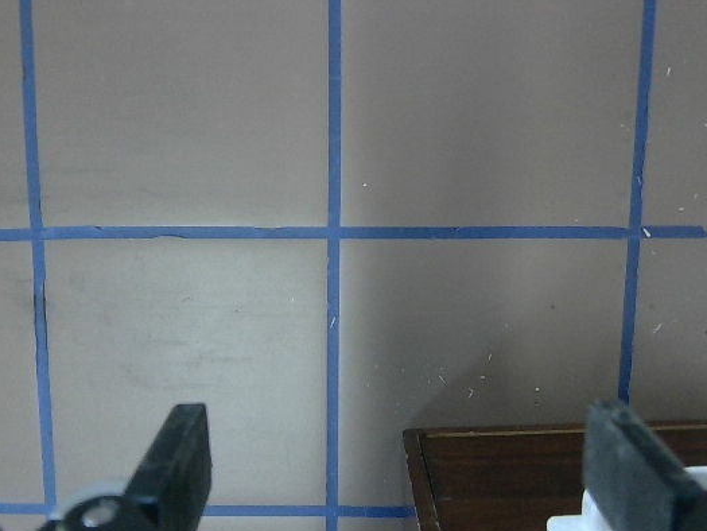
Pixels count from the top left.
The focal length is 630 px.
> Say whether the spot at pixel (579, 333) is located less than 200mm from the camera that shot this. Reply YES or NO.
NO
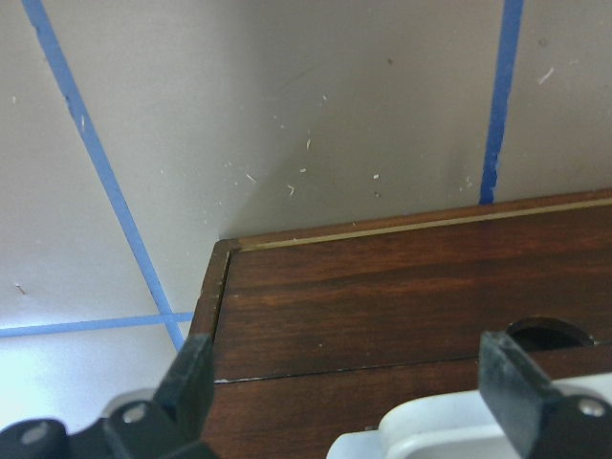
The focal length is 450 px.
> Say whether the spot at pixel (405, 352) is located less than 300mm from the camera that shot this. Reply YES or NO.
YES
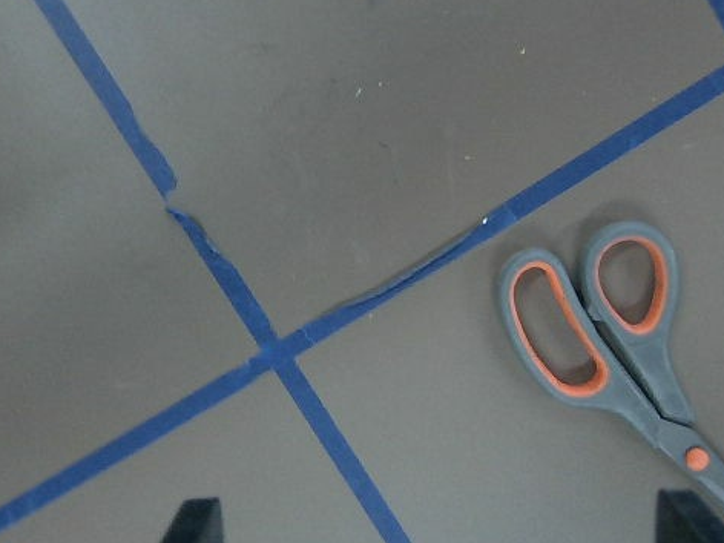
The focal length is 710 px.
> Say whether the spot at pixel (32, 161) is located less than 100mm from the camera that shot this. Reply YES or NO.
NO
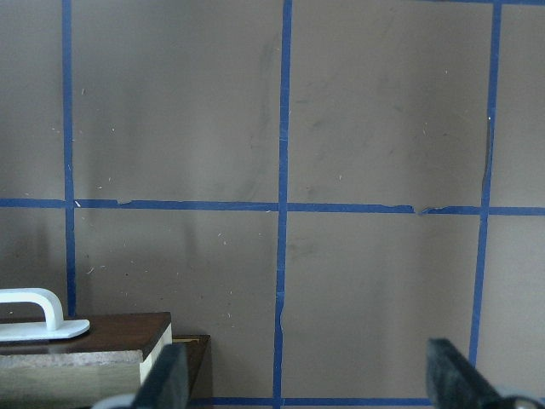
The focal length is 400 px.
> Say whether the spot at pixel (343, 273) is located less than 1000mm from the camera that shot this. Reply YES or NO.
YES
